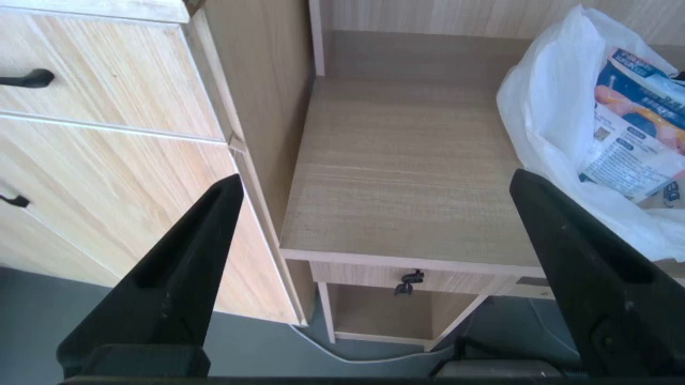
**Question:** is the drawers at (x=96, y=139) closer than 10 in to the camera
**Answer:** No.

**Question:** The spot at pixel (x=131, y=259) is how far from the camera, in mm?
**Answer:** Estimated at 676 mm.

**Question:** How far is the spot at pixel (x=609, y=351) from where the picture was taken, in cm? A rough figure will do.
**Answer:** Roughly 8 cm from the viewpoint.

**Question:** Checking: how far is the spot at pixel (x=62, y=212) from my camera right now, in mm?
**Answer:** Around 548 mm.

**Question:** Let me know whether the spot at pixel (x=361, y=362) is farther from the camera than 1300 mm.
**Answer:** No.

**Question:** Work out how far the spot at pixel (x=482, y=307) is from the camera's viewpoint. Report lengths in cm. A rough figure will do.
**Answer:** It's roughly 103 cm from the lens.

